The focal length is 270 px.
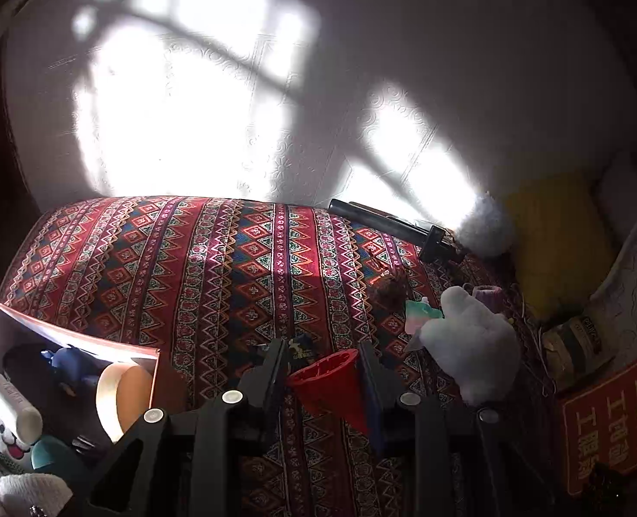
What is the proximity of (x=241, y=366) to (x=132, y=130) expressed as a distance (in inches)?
18.40

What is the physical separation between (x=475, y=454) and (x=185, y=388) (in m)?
0.303

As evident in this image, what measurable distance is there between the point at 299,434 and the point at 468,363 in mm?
246

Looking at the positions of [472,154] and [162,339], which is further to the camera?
[472,154]

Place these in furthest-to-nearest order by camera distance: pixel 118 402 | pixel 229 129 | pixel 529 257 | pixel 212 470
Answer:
pixel 529 257 → pixel 229 129 → pixel 118 402 → pixel 212 470

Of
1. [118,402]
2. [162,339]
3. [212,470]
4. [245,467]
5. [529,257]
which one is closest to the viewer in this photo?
[212,470]

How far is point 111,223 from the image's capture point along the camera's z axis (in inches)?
14.79

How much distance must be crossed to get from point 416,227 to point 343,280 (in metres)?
0.237

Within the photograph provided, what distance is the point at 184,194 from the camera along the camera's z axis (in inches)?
20.26

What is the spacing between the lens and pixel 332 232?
488 millimetres

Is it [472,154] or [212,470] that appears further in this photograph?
[472,154]

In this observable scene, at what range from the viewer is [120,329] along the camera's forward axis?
0.278 m

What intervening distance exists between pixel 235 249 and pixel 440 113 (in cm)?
44.5

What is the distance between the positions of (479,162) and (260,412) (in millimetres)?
623

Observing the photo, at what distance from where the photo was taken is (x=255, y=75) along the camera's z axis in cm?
34.9

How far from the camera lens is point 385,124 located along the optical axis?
0.436m

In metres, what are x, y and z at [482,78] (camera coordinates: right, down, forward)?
(0.300, -0.340, 0.339)

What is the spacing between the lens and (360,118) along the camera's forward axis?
0.427 meters

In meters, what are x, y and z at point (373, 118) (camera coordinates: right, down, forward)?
(0.098, -0.254, 0.427)

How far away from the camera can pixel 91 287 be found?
0.971 ft

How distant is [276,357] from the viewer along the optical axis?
9.6 cm

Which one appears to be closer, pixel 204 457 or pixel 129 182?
pixel 204 457

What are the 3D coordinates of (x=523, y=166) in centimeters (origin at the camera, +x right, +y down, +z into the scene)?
(49.9, -23.5, 48.0)
